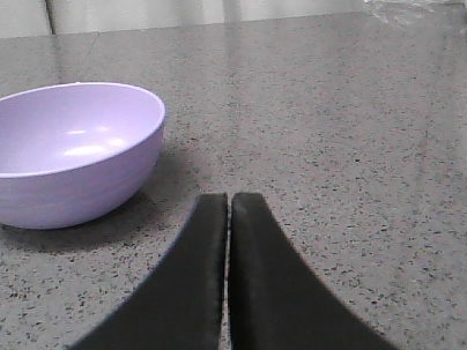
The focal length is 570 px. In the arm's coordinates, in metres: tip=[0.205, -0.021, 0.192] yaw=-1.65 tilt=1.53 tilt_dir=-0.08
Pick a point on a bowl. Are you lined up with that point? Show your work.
Bowl: at (52, 156)
Going straight down, the gripper lands: below the picture
Offset right in the picture ≈ -0.123 m
Offset up in the picture ≈ 0.248 m
Picture right, in the arm's axes = (cos(yaw), sin(yaw)) = (cos(-1.65), sin(-1.65)) = (-0.079, -0.997)
Picture up, in the arm's axes = (-sin(yaw), cos(yaw)) = (0.997, -0.079)
Move = offset right × picture right + offset up × picture up = -0.123 × (-0.079, -0.997) + 0.248 × (0.997, -0.079) = (0.257, 0.103) m
Goal = tip + move = (0.205, -0.021) + (0.257, 0.103) = (0.462, 0.082) m
Length of the move = √(0.257² + 0.103²) = 0.277 m
Lined up (within 0.02 m)? 0.277 ≥ 0.02, so no
